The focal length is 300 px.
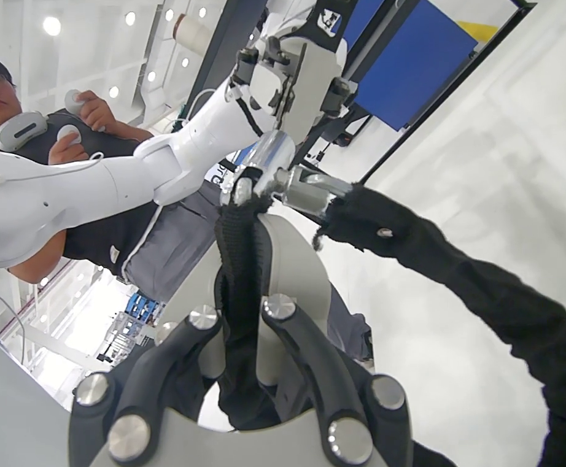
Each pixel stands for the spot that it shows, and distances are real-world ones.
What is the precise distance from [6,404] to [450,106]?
0.725 metres

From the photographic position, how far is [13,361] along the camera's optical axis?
0.793ft

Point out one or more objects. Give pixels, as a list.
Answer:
- cylinder (271,161)

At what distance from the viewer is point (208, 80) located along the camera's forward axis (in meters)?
0.731

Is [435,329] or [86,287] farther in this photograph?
[86,287]

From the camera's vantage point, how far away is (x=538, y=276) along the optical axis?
0.264 metres

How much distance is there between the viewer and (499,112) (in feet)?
1.358

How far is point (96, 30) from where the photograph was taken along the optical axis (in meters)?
3.984

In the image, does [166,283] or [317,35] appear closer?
[317,35]

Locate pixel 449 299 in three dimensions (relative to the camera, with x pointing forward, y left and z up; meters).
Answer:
(0.336, -0.184, -0.073)

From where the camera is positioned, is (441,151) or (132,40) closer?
(441,151)

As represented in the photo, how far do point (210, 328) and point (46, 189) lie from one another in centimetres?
35.9

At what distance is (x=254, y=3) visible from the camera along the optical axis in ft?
2.538

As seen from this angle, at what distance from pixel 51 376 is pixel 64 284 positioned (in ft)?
4.201

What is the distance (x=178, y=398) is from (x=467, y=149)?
49.6 cm

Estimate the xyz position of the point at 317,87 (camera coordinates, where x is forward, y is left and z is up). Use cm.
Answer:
(17.6, -2.0, 8.7)

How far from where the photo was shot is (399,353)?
1.175 feet

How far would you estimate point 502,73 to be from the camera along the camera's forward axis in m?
0.392
